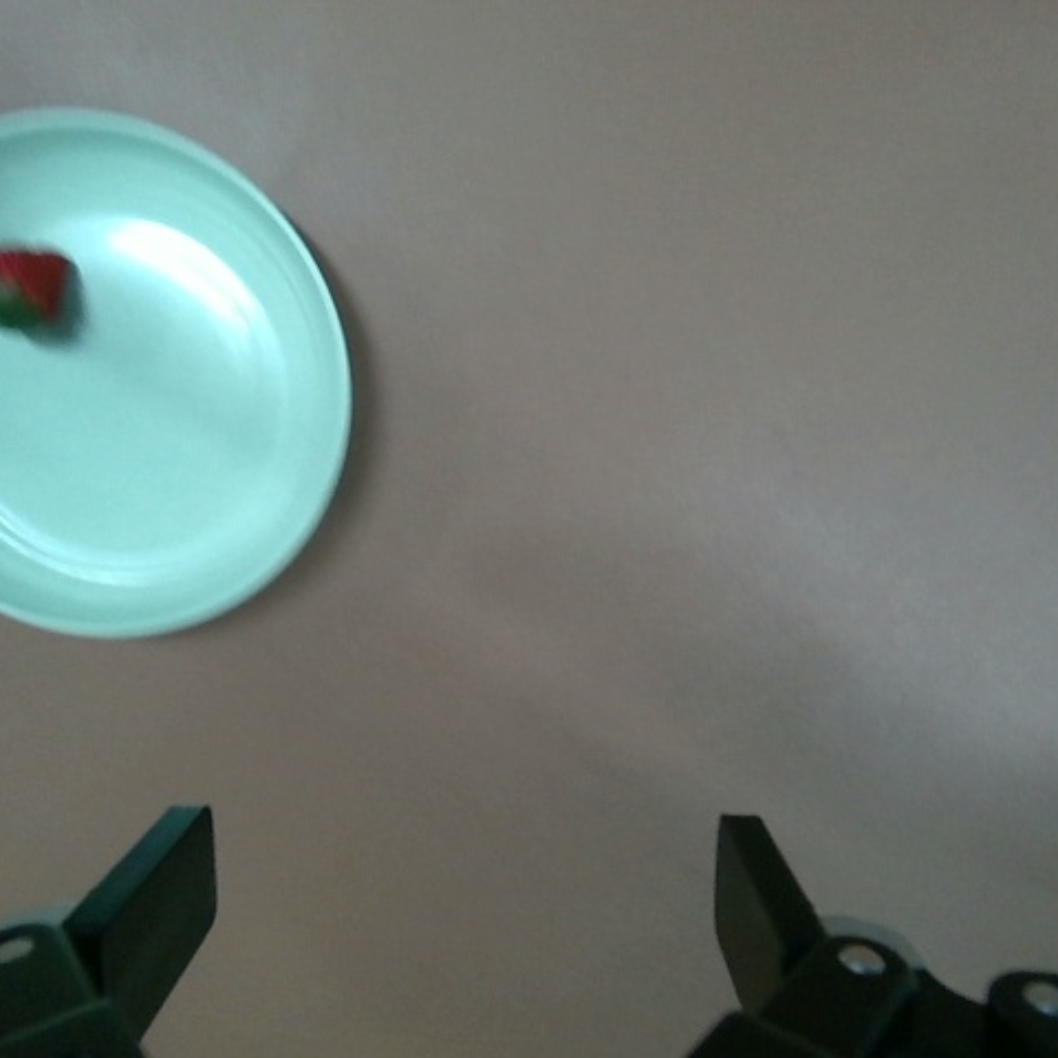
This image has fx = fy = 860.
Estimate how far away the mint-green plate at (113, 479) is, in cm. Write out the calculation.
Real span ~ 20.0 cm
Opposite edges: (88, 111), (88, 633)
Span in pixels = 633 - 111 = 522 px
Depth = focal length * real span / span in pixels = 860 * 20.0 / 522 = 33.0 cm
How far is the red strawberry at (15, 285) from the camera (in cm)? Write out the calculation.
Real span ~ 3.0 cm
Opposite edges: (11, 326), (20, 247)
Span in pixels = sqrt((20 - 11)**2 + (326 - 247)**2) = 80 px
Depth = focal length * real span / span in pixels = 860 * 3.0 / 80 = 32.2 cm
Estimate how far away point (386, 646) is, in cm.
37.9
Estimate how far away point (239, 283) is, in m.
0.342
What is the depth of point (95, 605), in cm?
35.2
